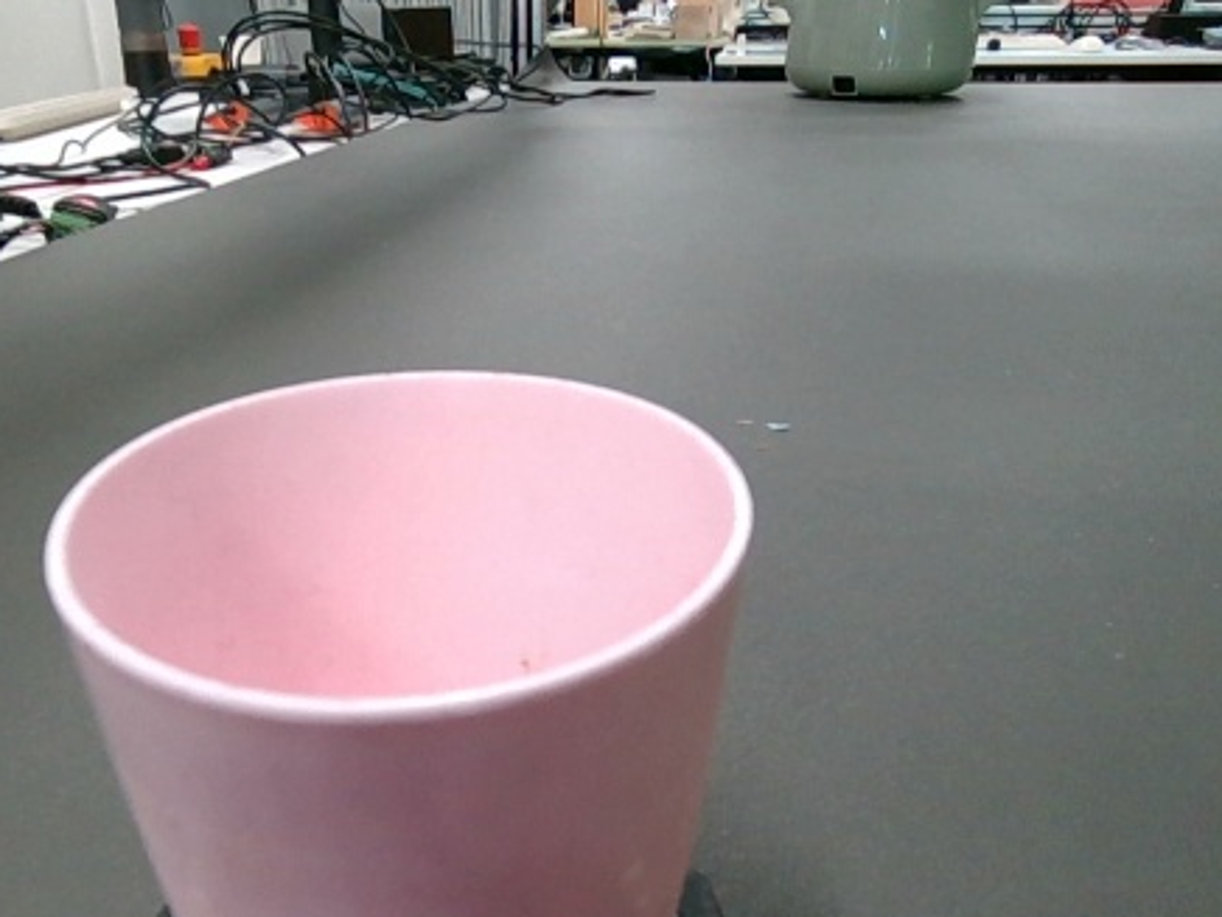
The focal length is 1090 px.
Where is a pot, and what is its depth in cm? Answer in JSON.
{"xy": [881, 23], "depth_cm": 134.3}
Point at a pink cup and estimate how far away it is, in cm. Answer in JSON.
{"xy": [402, 623], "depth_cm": 15.0}
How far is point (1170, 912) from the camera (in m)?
0.168
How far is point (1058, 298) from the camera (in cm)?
49.7
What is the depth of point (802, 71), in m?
1.442
